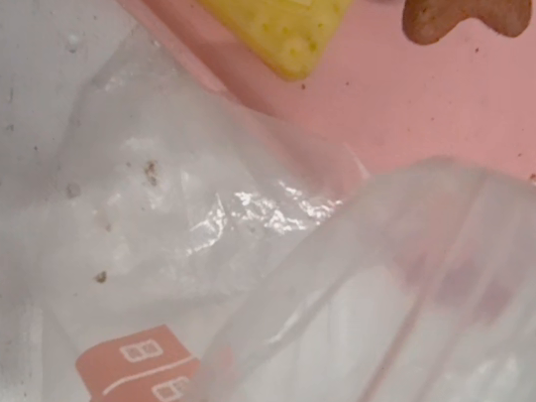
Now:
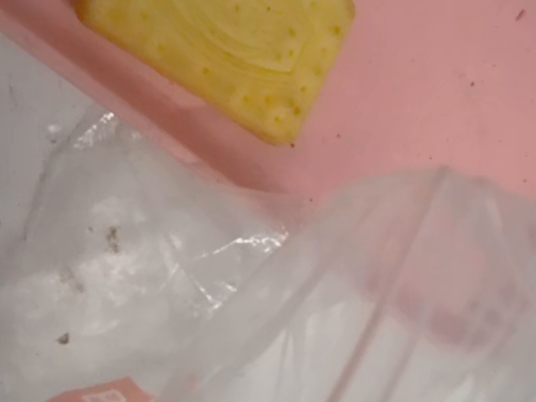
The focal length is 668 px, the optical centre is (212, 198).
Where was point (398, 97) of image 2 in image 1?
[406, 53]
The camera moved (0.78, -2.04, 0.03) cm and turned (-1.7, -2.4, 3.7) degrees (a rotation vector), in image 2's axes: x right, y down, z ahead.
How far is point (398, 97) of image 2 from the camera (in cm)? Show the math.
Match in image 1: (406, 53)
Lens distortion: small, but non-square pixels can throw off triangulation
Estimated depth ≈ 17.4 cm
